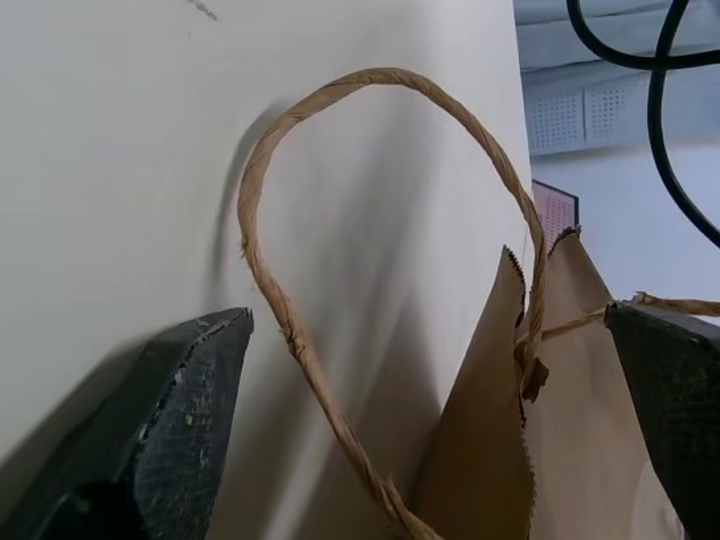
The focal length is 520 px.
quick check: the point at (207, 130) or the point at (285, 193) closer to cam? Reply in plain English.
Answer: The closer one is the point at (207, 130).
What's the camera depth reading for the point at (25, 375)? Reply in plain English.
Answer: Maybe 7.3 centimetres.
Could you estimate how far the point at (208, 507) is from the camera? Reply in plain English.
Answer: About 7.7 centimetres.
what is distance of the point at (682, 338) to the camera
Reply in plain English.
Answer: The depth is 7.7 centimetres.
Estimate the distance that separates the point at (0, 487) and the point at (285, 193). Reply in plain English.
Answer: About 7.8 centimetres apart.
How much distance separates the camera from the point at (0, 487)? Reply in plain English.
Answer: It's roughly 6.9 centimetres from the lens.
